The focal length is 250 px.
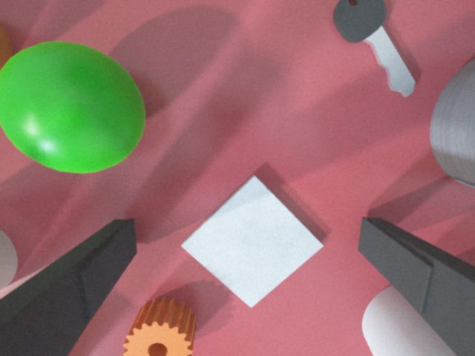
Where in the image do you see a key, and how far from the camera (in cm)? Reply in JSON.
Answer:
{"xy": [372, 34], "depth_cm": 10.1}

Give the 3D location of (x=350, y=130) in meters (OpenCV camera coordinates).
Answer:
(0.051, -0.021, 0.112)

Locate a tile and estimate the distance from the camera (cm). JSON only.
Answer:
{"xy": [251, 242], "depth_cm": 11.8}

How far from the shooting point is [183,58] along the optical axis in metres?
0.104

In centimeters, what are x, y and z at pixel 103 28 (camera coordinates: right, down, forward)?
(-5.4, -6.0, 10.1)

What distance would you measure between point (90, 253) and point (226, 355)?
10.0 cm

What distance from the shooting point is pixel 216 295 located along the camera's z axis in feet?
0.421

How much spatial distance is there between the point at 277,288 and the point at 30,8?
0.534 feet

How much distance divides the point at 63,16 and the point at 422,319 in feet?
0.629

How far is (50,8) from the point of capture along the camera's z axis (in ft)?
0.324

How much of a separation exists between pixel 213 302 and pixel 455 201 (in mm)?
129

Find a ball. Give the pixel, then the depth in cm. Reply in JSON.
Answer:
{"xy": [70, 107], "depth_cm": 6.8}

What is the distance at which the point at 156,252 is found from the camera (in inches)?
4.81

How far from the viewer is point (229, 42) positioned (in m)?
0.103

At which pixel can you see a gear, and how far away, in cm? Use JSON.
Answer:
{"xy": [161, 328], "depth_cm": 11.2}

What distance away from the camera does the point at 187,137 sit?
11.1cm

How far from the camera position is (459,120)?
0.316ft

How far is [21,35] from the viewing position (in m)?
0.101
